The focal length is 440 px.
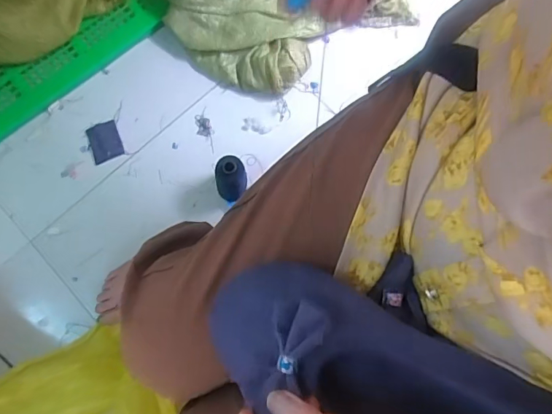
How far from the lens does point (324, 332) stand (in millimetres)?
260

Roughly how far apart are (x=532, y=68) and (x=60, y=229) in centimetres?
80.2

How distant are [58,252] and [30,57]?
0.388m

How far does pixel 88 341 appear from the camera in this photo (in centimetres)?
72.7

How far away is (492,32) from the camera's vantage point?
0.273 meters

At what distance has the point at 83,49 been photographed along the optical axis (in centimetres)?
88.6

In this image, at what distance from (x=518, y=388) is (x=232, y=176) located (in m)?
0.538

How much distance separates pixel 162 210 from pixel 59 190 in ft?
0.667

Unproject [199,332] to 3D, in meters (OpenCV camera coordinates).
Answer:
(-0.059, 0.096, 0.332)

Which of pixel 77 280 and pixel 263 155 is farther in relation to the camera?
pixel 263 155

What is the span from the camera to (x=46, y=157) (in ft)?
2.752

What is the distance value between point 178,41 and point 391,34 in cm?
45.0

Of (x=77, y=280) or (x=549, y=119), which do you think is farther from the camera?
(x=77, y=280)

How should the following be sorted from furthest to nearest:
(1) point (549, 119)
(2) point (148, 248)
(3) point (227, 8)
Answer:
1. (3) point (227, 8)
2. (2) point (148, 248)
3. (1) point (549, 119)

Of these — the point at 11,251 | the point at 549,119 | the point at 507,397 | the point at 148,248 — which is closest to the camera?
the point at 549,119

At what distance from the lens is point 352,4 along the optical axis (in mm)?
410

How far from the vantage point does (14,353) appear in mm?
748

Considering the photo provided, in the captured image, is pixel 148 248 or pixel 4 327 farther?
pixel 4 327

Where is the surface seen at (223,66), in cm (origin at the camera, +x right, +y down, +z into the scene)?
(-10.7, -28.4, 87.7)

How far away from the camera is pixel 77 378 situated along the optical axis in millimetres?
665

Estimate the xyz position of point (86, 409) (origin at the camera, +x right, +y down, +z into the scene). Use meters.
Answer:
(-0.281, 0.300, 0.628)

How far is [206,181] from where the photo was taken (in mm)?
848

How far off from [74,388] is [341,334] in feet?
1.777
